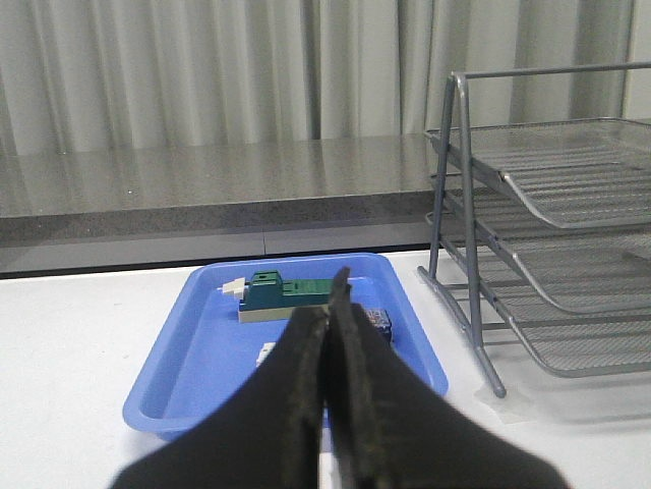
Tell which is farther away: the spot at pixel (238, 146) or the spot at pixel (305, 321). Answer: spot at pixel (238, 146)
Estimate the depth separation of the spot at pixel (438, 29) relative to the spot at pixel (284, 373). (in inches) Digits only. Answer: 45
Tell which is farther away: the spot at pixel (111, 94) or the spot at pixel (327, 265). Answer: spot at pixel (111, 94)
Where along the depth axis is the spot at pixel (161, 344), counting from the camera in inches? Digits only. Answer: 19
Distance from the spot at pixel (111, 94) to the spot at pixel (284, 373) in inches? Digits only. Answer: 53
